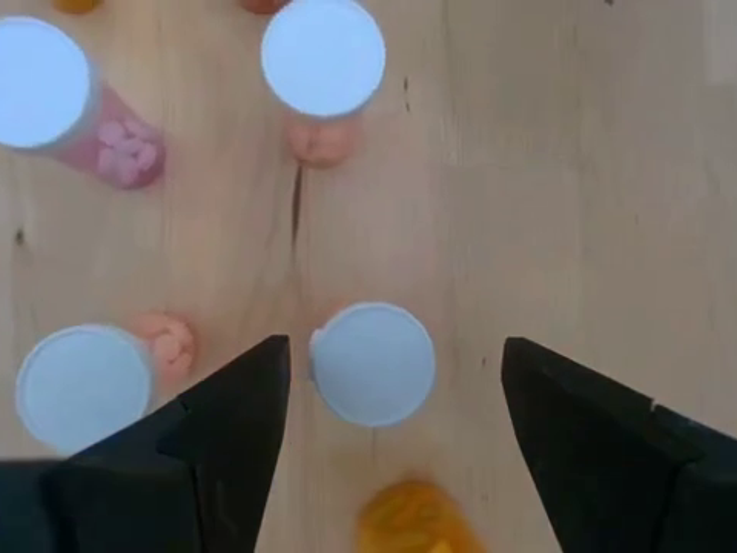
estimated depth of point x=407, y=243 (centimeters) = 16.4
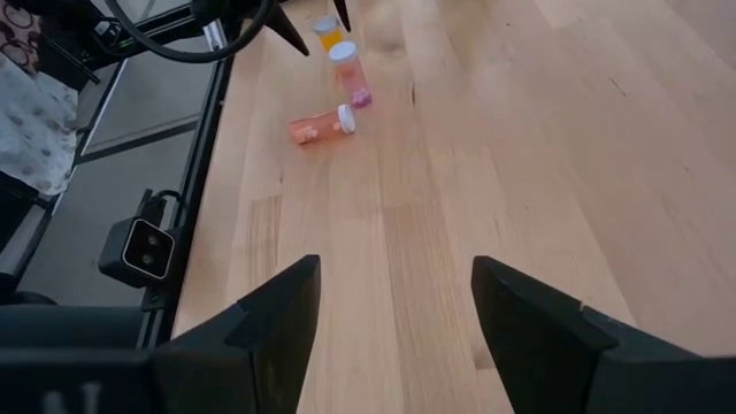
estimated depth of point x=59, y=269 (centimeters) = 165.1
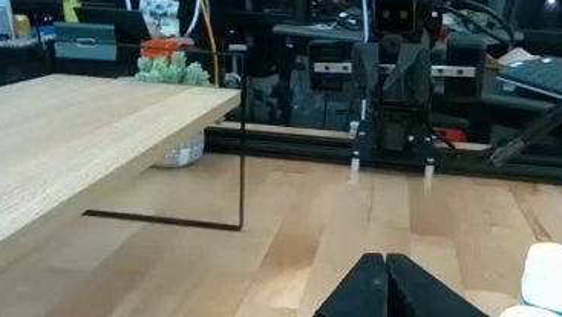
estimated depth of point x=423, y=146 (centimeters) = 67.3
